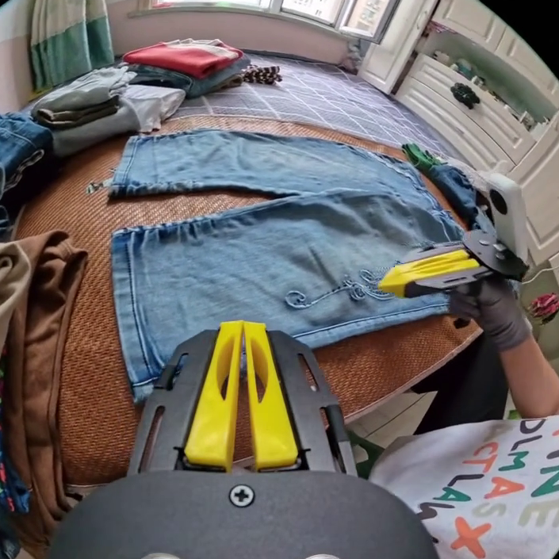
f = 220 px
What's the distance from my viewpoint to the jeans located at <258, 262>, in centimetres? I'd say 34.9 cm.
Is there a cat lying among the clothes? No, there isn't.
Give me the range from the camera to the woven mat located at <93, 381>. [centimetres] 19.4 cm from the camera.
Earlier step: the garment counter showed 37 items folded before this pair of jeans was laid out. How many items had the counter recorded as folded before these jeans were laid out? The counter had recorded 37 items.
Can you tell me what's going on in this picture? A person holding yellow-tipped grippers is working with a pair of blue jeans laid flat on a brown woven mat, with other clothes piled around it.
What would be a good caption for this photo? Blue jeans spread out on a bed beside stacks of clothes, with yellow-tipped grippers at the ready.
